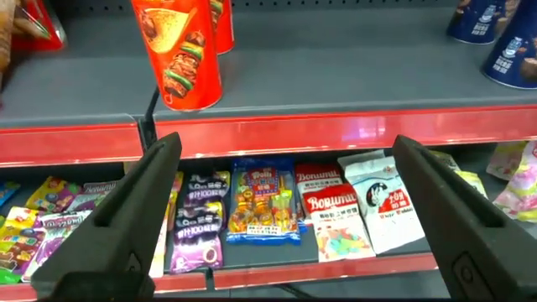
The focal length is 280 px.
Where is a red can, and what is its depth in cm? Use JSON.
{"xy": [180, 50], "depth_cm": 23.9}
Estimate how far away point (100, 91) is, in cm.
31.0
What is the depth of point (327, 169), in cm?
72.0
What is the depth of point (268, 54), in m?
0.370
